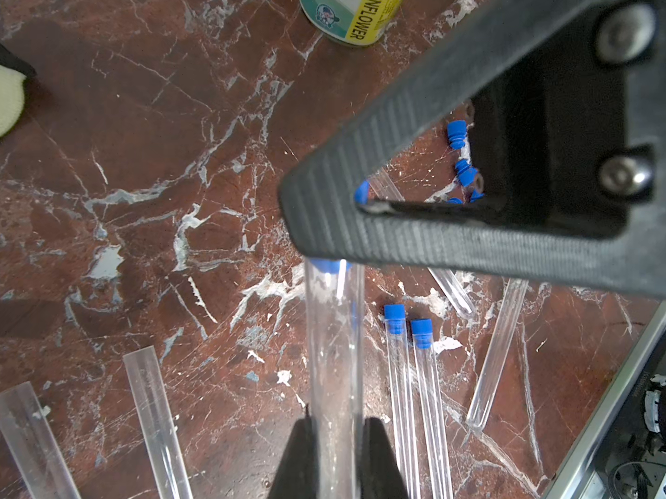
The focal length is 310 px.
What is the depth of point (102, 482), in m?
0.17
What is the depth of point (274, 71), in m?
0.24
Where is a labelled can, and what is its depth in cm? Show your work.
Position in the image: (350, 9)
Edge pixels: (305, 13), (394, 13)
Size in pixels = 394 - 305 = 89 px
Actual size: about 7.0 cm
Depth = focal length * actual size / size in pixels = 310 * 7.0 / 89 = 24.4 cm
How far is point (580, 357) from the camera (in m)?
0.31
